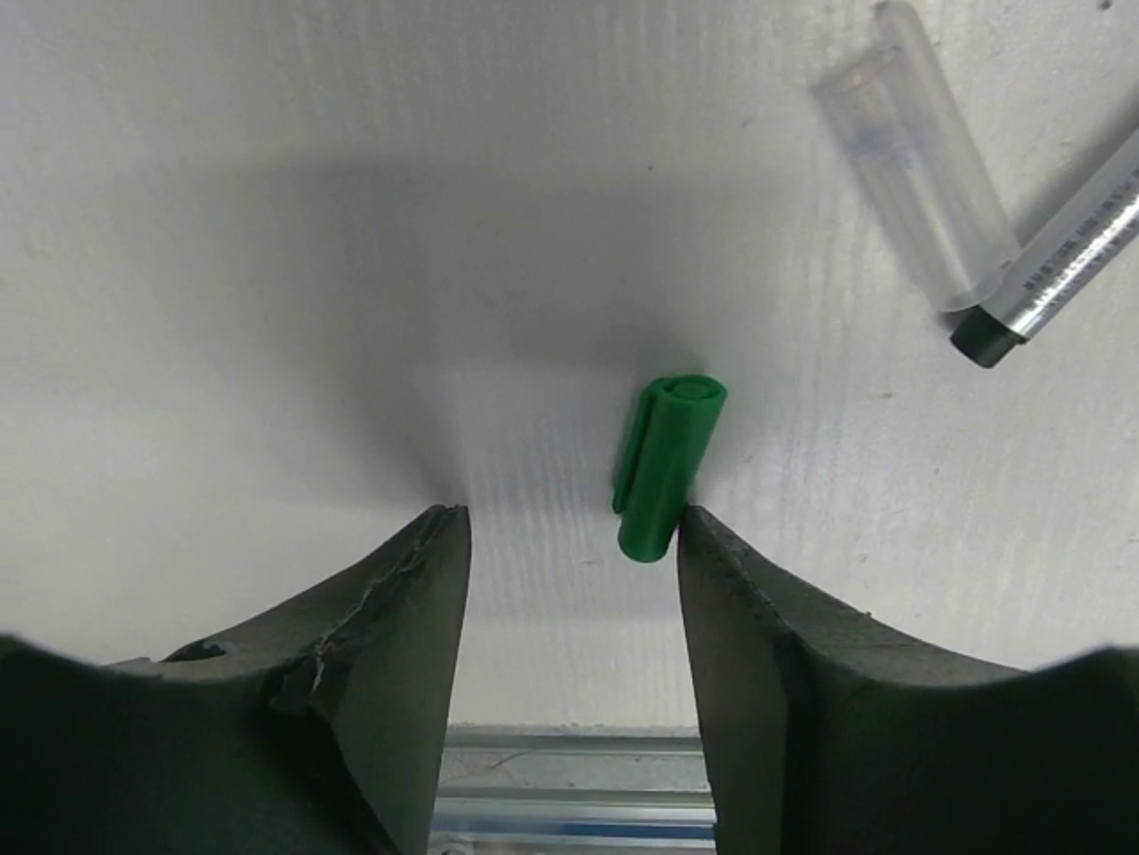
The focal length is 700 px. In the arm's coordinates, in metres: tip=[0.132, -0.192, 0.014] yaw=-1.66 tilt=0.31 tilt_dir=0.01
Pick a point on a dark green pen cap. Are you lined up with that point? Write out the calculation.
Dark green pen cap: pixel (668, 460)
Going straight down, the gripper lands at: (571, 509)
Gap right in the picture ~ 0.019 m
Gap up in the picture ~ 0.020 m
Picture right, in the arm's axes = (cos(yaw), sin(yaw)) = (cos(-1.66), sin(-1.66)) = (-0.089, -0.996)
Picture up, in the arm's axes = (-sin(yaw), cos(yaw)) = (0.996, -0.089)
Move = gap right * picture right + gap up * picture up = 0.019 * (-0.089, -0.996) + 0.020 * (0.996, -0.089) = (0.018, -0.021) m
Target = tip + move = (0.132, -0.192) + (0.018, -0.021) = (0.150, -0.213) m
Length of the move = sqrt(0.018**2 + (-0.021)**2) = 0.028 m
Lined up (within 0.02 m)? 0.028 >= 0.02, so no
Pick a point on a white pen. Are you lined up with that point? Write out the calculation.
White pen: pixel (1068, 250)
Going straight down, the gripper lands at: (571, 509)
Gap right in the picture ~ 0.077 m
Gap up in the picture ~ 0.062 m
Picture right, in the arm's axes = (cos(yaw), sin(yaw)) = (cos(-1.66), sin(-1.66)) = (-0.089, -0.996)
Picture up, in the arm's axes = (-sin(yaw), cos(yaw)) = (0.996, -0.089)
Move = gap right * picture right + gap up * picture up = 0.077 * (-0.089, -0.996) + 0.062 * (0.996, -0.089) = (0.055, -0.082) m
Target = tip + move = (0.132, -0.192) + (0.055, -0.082) = (0.187, -0.274) m
Length of the move = sqrt(0.055**2 + (-0.082)**2) = 0.099 m
Lined up (within 0.02 m)? 0.099 >= 0.02, so no
